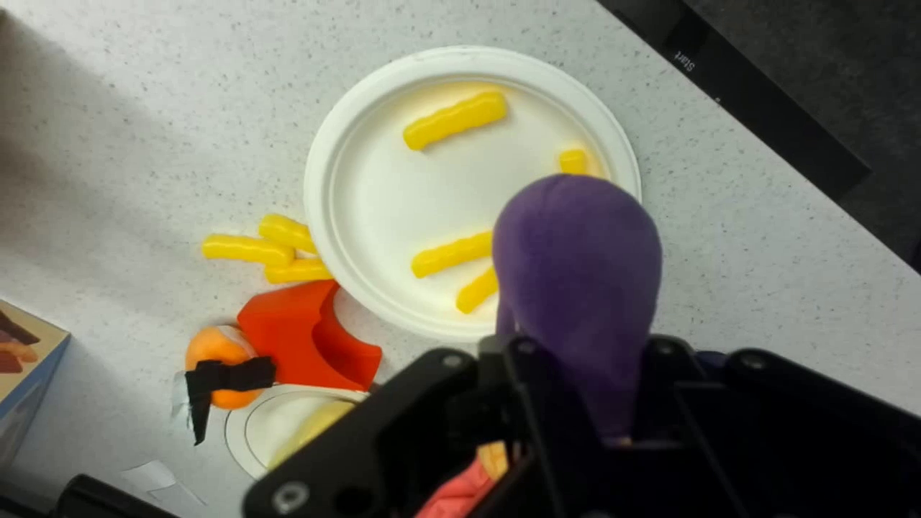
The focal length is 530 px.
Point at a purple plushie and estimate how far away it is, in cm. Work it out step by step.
Location: (577, 249)
Opposite edges: (500, 290), (652, 318)
Size in pixels = sqrt((652 - 500)**2 + (318 - 290)**2) = 155 px
Actual size ~ 3.9 cm
Distance = focal length * actual size / size in pixels = 530 * 3.9 / 155 = 13.3 cm
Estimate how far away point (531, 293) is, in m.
0.132
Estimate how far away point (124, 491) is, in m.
0.490
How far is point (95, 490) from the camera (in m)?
0.476
